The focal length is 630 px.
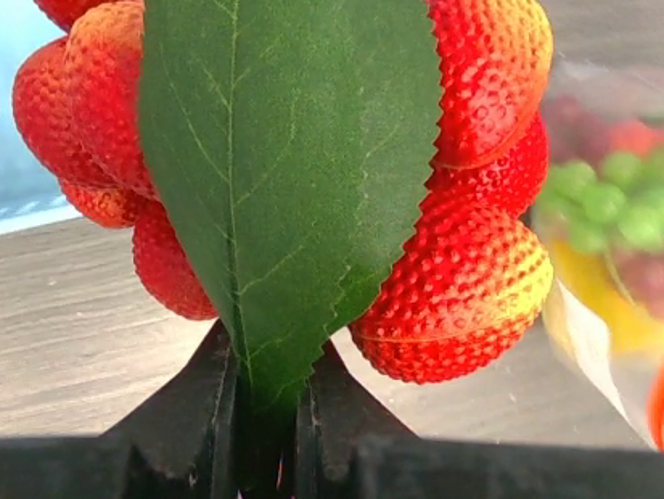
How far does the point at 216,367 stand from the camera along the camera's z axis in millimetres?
108

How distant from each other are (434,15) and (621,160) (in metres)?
0.260

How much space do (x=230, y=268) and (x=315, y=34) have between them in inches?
1.39

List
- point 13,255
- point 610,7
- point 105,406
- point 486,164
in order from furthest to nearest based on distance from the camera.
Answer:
point 610,7 > point 105,406 > point 13,255 > point 486,164

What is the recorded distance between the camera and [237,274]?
0.306ft

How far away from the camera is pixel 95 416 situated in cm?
35.1

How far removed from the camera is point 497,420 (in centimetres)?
43.8

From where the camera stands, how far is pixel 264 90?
0.087 metres

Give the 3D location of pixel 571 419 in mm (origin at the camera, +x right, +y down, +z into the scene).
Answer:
(167, 119, 457)

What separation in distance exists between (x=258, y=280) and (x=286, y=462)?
3.6 centimetres

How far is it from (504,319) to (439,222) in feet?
0.062

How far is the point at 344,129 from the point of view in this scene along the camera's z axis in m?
0.088

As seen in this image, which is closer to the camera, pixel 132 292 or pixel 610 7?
pixel 132 292

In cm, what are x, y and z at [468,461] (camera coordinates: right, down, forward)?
(0.7, 1.1, 3.5)

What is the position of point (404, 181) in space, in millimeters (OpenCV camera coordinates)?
(10, -10, 92)

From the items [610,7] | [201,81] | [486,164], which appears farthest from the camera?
[610,7]

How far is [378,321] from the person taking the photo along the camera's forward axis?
105 millimetres

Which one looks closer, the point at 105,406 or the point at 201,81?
the point at 201,81

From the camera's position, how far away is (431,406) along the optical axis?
16.55 inches

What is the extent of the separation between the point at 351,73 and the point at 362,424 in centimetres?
4.8

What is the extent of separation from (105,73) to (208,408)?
0.180 feet

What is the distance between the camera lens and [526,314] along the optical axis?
0.357 feet

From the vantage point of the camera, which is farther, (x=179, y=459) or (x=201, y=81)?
(x=201, y=81)
